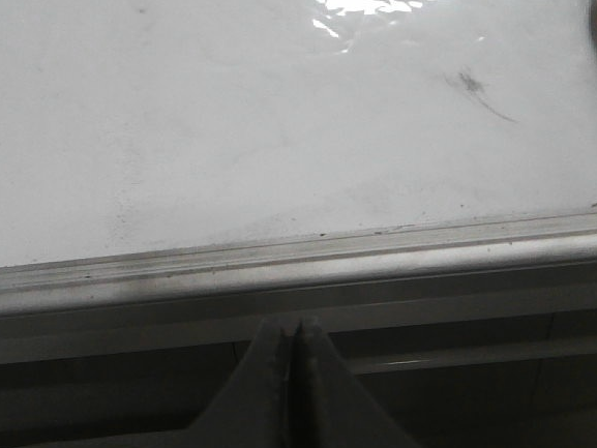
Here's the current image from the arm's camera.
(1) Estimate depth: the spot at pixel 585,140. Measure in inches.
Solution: 7.8in from the camera.
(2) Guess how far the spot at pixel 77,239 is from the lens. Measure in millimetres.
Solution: The spot at pixel 77,239 sits about 206mm away.
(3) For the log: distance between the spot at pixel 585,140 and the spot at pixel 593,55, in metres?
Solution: Looks like 0.038m.
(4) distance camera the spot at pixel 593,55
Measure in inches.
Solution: Roughly 8.1in from the viewpoint.
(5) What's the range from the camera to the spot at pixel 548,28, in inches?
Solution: Maybe 8.1in.
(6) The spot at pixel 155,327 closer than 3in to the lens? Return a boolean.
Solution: false
